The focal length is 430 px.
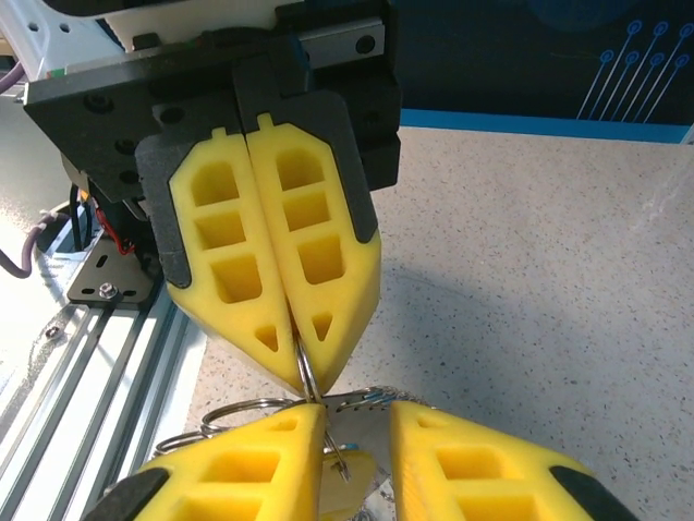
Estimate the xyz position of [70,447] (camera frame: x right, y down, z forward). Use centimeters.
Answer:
(-18.4, 12.4, 28.0)

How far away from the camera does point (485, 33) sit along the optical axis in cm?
58.5

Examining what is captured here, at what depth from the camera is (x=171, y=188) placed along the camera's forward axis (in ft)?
0.337

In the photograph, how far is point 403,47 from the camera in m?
0.599

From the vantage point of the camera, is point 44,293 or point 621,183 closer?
point 44,293

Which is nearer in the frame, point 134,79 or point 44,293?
point 134,79

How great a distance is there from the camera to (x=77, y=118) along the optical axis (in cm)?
10.9

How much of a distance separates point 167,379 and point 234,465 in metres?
0.284

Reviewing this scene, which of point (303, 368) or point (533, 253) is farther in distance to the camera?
point (533, 253)

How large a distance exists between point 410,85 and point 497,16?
0.143m

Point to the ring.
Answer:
[308, 375]

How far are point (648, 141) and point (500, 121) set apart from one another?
0.237 m

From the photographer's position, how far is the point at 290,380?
0.313 ft

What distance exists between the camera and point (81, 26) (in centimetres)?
30.4

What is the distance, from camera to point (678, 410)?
324 mm

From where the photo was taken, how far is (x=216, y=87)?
4.48 inches

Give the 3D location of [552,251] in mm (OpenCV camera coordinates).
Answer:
(215, -10, 442)

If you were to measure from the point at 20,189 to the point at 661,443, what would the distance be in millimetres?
645
